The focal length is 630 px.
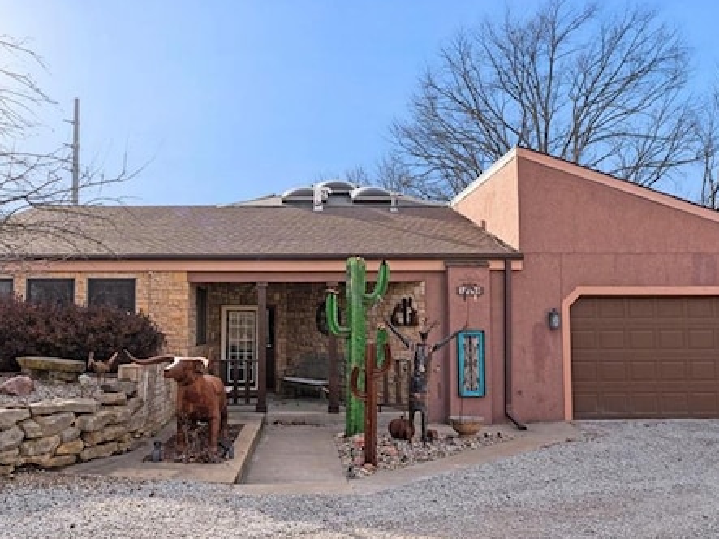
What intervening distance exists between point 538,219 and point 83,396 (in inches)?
283

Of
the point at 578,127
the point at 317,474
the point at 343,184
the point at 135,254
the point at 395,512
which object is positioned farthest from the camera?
the point at 578,127

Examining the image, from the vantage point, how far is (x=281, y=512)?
471cm

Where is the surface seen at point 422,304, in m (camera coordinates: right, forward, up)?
(1.00, 10.24, -0.57)

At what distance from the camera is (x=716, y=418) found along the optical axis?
9.96 metres

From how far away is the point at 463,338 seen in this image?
32.2ft

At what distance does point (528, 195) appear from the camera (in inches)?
403

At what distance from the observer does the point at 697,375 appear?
10.1 metres

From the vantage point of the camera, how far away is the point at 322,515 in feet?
15.4

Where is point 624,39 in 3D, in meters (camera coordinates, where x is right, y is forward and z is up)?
(9.21, 23.16, 8.02)

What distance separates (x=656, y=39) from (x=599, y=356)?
1704 cm

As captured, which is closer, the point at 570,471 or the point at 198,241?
the point at 570,471

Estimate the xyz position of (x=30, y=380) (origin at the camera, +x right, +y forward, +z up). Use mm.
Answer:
(-3413, 6271, -1152)

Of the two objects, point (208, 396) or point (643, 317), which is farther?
point (643, 317)

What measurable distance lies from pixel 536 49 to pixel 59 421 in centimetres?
2253

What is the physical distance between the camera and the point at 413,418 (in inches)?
315

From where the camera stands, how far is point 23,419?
5.38 metres

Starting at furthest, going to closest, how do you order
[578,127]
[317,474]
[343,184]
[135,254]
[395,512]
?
[578,127], [343,184], [135,254], [317,474], [395,512]

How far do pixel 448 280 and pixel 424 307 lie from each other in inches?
23.6

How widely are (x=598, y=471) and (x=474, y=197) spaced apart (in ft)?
24.3

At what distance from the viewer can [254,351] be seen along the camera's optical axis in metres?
13.0

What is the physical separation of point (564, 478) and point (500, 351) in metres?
3.72

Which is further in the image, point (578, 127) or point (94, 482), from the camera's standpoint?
point (578, 127)
